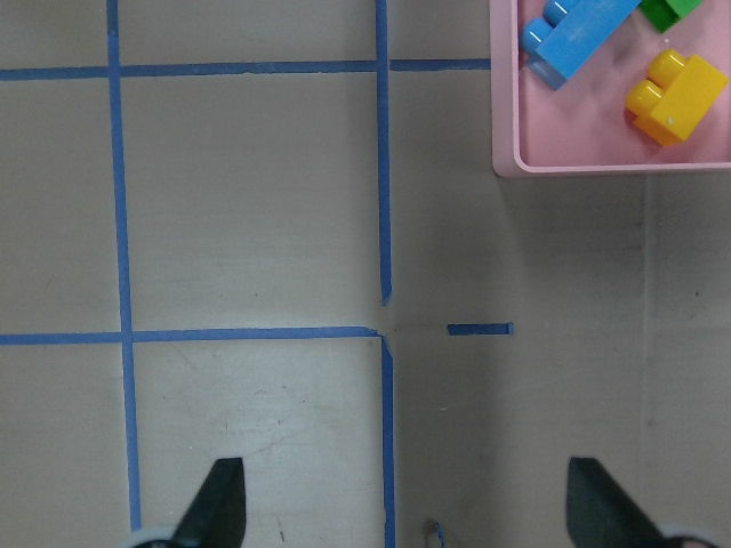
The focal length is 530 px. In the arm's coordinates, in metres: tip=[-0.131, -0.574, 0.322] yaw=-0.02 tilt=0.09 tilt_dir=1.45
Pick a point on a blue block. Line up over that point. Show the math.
Blue block: pixel (577, 34)
Spot straight below the gripper: (381, 331)
Gap right in the picture: about 0.164 m
Gap up in the picture: about 0.249 m
Picture right, in the arm's axes = (cos(yaw), sin(yaw)) = (cos(-0.02), sin(-0.02)) = (1.000, -0.020)
Picture up, in the arm's axes = (-sin(yaw), cos(yaw)) = (0.020, 1.000)
Move = gap right * picture right + gap up * picture up = 0.164 * (1.000, -0.020) + 0.249 * (0.020, 1.000) = (0.169, 0.246) m
Target = tip + move = (-0.131, -0.574) + (0.169, 0.246) = (0.038, -0.328) m
Distance to move = sqrt(0.169^2 + 0.246^2) = 0.298 m
Lined up before moving (within 0.02 m)? 0.298 >= 0.02, so no
